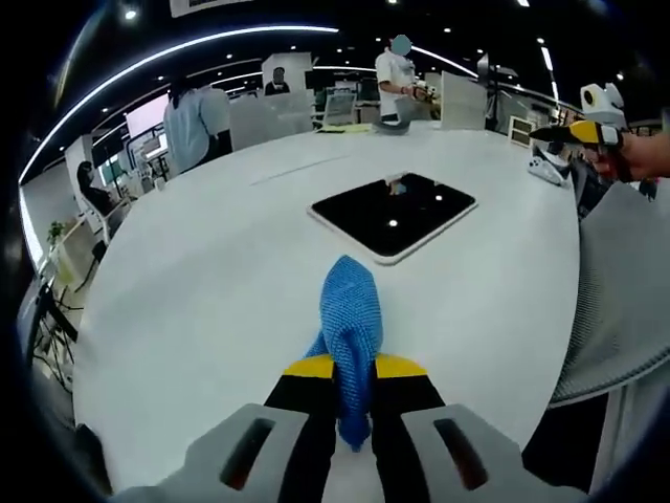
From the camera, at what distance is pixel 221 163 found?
2.282 feet

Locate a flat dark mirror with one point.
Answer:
(394, 215)

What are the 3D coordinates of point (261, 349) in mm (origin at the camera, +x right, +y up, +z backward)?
(-69, -74, -157)

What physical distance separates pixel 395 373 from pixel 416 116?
187.1 centimetres

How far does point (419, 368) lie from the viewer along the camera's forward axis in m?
0.085

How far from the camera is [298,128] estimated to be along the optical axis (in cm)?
107.5

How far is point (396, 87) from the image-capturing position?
1.285 m

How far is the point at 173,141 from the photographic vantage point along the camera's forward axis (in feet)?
4.398

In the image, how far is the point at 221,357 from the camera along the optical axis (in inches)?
5.85

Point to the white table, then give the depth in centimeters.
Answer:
[209,283], 21.6 centimeters

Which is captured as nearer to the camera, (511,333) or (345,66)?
(511,333)

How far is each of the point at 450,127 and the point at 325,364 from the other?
4.603 feet

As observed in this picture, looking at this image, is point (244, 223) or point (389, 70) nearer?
point (244, 223)

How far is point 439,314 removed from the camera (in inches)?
6.74

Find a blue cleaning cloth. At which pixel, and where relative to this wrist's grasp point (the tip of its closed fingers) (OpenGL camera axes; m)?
(350,325), offset (0.004, 0.016, 0.018)

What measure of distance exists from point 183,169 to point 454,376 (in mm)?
2333

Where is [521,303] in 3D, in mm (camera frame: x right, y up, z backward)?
(173, -46, -166)

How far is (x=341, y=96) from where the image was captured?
2.271 metres

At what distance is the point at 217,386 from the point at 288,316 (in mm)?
88
